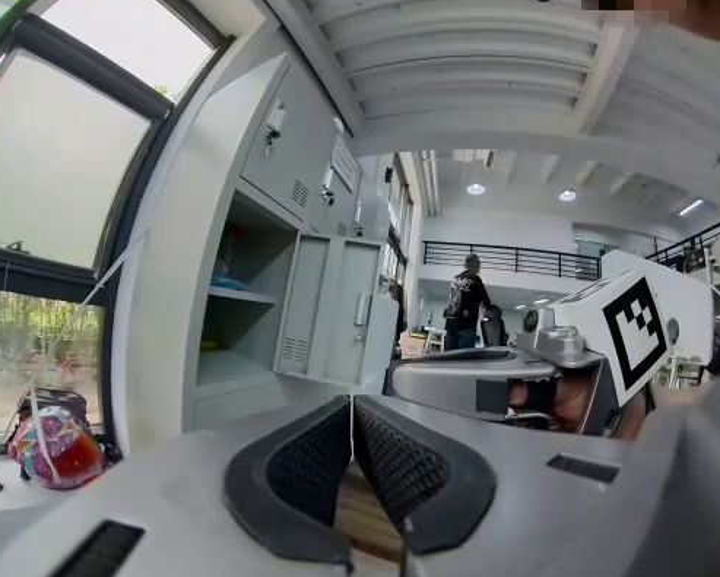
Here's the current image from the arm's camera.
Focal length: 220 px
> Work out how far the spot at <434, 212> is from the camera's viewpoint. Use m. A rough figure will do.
5.92
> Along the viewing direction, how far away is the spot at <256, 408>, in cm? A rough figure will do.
51
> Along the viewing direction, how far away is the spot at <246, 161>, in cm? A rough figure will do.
41
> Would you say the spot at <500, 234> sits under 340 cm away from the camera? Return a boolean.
False
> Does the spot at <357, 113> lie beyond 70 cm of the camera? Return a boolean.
True
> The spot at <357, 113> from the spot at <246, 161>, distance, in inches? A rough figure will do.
68
